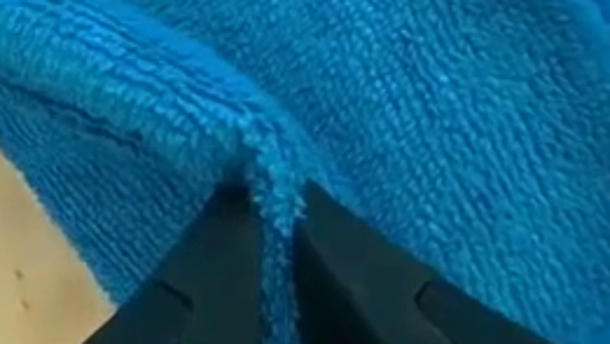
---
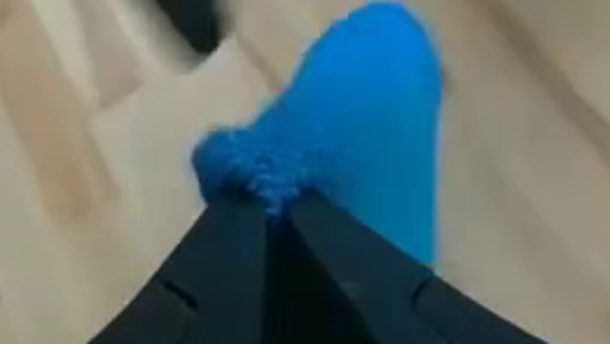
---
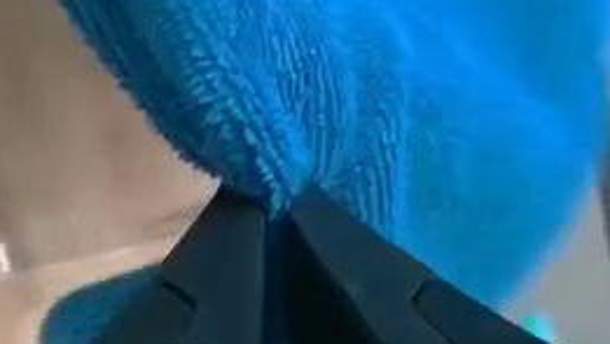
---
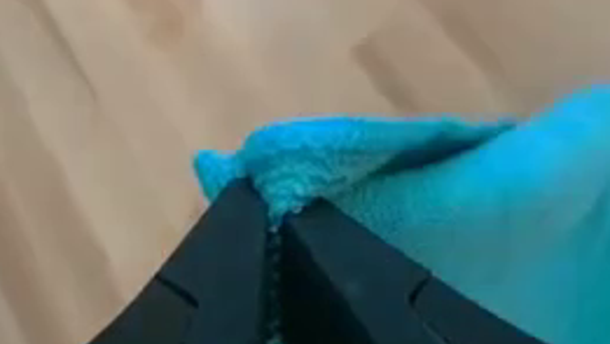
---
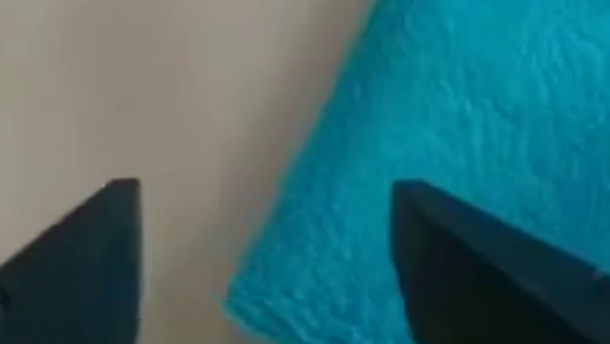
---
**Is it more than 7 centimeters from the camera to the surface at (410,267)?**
Yes.

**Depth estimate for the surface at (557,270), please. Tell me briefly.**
8.5 centimeters or so.

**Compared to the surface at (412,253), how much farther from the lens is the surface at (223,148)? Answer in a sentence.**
The gap is 6.3 centimeters.

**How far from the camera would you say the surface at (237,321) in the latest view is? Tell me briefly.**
Looks like 15.8 centimeters.

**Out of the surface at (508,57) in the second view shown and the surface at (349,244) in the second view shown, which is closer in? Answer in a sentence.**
It's the surface at (349,244) in the second view shown.

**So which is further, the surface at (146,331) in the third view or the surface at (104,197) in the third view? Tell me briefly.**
Looks like the surface at (104,197) in the third view.

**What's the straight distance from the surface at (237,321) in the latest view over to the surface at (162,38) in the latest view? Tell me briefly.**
About 6.5 centimeters apart.

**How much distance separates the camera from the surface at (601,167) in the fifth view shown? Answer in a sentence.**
That's 17.2 centimeters.

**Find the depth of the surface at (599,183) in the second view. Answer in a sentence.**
That's 36.0 centimeters.

